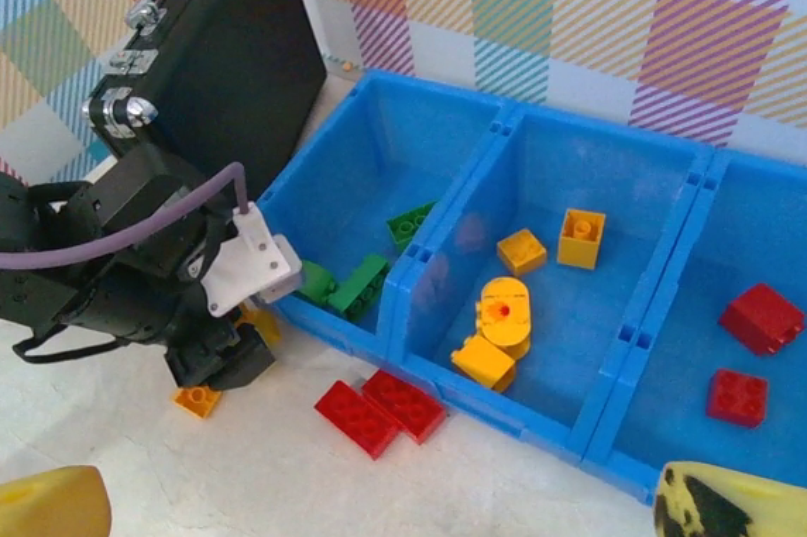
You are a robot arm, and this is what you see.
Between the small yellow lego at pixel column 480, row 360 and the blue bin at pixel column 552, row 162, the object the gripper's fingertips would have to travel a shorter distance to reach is the small yellow lego.
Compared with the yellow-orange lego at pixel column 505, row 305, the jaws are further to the left in the image.
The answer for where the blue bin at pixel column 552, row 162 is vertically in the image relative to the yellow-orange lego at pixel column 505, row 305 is up.
